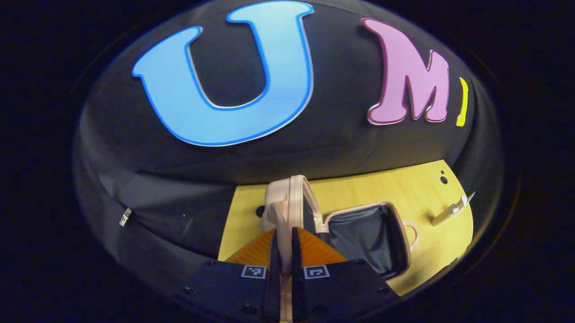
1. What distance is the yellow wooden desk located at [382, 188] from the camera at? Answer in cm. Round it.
Approximately 45 cm.
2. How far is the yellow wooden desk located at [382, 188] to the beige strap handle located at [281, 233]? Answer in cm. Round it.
My estimate is 47 cm.
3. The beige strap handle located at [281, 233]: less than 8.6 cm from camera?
no
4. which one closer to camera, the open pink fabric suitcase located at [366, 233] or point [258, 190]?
That would be the open pink fabric suitcase located at [366, 233].
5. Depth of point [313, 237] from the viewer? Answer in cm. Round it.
12 cm, roughly.
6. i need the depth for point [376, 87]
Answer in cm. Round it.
It's about 20 cm away.
